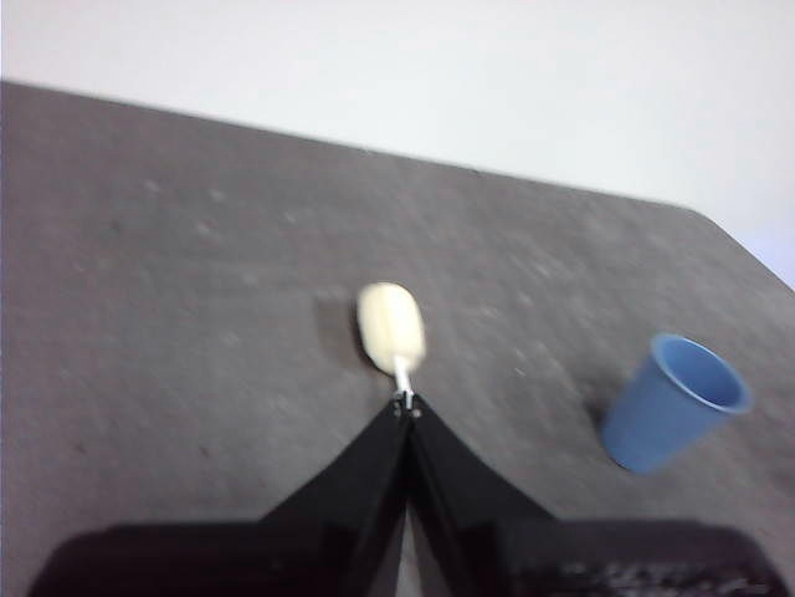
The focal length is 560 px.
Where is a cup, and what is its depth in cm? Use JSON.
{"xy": [673, 401], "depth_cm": 43.5}
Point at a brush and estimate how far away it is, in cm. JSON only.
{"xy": [391, 326], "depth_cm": 44.2}
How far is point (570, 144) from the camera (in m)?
0.94
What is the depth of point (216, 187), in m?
0.62
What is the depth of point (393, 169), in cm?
80.6
